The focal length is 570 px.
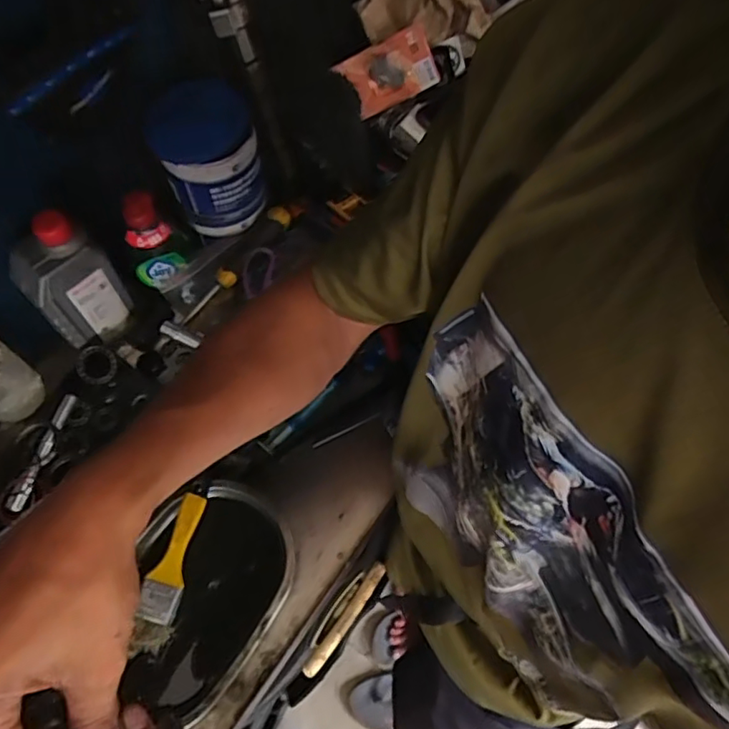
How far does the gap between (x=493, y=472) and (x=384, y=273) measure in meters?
0.136

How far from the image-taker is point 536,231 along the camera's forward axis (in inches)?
9.85

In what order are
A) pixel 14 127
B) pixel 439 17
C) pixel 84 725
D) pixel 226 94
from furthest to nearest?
pixel 439 17, pixel 226 94, pixel 14 127, pixel 84 725

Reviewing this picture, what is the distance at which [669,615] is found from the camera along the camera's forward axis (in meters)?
0.228

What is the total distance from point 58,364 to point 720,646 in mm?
659

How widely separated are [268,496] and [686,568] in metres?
0.429

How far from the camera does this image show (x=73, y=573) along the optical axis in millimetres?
260

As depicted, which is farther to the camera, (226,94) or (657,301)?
(226,94)

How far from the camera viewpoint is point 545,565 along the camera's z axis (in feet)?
1.083

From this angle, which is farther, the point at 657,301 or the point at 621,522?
the point at 621,522

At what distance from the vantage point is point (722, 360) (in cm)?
19.1

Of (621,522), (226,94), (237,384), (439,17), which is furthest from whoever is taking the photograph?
(439,17)

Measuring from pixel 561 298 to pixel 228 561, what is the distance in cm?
97.7

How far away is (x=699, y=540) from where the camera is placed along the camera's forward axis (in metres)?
0.211

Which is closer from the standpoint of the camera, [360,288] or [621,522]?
[621,522]

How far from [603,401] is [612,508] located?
2.22 inches

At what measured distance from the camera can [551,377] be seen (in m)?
0.250

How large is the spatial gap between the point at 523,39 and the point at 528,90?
2.2 cm

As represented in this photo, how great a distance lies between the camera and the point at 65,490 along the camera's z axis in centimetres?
28.4

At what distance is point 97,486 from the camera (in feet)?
0.934

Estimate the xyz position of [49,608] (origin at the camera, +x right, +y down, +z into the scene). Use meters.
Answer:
(-0.139, 0.107, 0.251)

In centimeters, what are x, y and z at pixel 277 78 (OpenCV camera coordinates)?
(-9.1, -29.9, 59.6)

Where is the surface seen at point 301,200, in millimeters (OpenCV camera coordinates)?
(-76, -197, 684)
